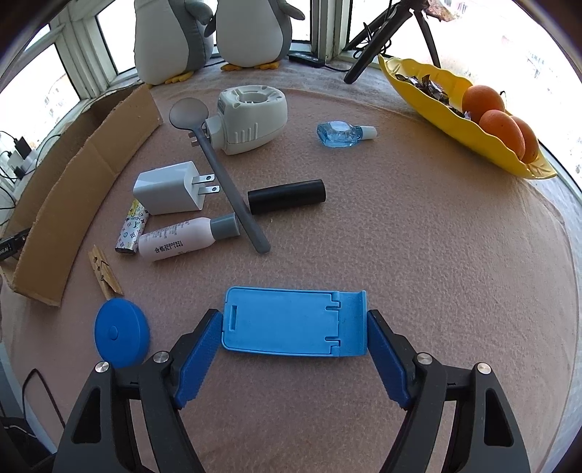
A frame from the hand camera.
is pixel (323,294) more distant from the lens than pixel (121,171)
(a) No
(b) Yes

(a) No

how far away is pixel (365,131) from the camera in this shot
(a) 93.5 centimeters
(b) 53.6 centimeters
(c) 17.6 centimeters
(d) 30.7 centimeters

(c) 17.6 centimeters

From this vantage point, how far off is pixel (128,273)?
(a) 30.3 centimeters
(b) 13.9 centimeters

(b) 13.9 centimeters

